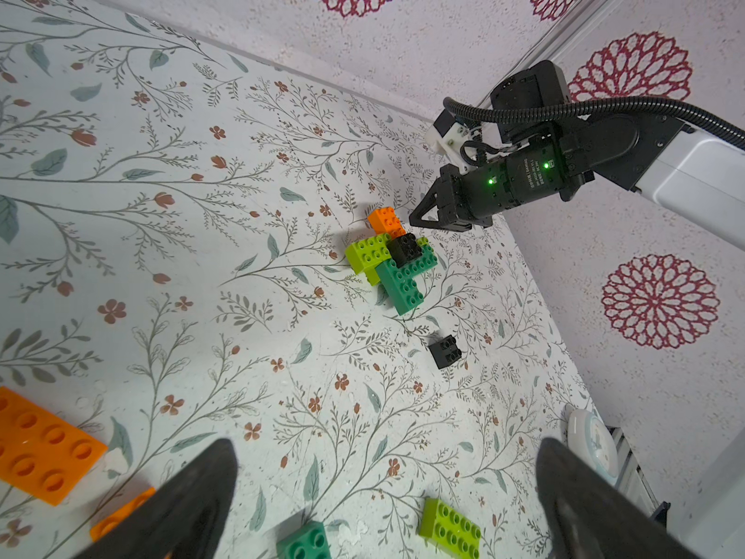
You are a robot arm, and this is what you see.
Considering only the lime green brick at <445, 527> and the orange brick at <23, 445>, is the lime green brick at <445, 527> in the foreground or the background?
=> the background
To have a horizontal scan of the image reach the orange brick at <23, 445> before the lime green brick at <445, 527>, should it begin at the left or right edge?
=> left
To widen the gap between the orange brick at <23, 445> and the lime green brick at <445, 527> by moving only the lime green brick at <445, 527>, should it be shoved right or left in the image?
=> right
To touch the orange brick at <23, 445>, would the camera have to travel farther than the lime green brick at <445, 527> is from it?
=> no
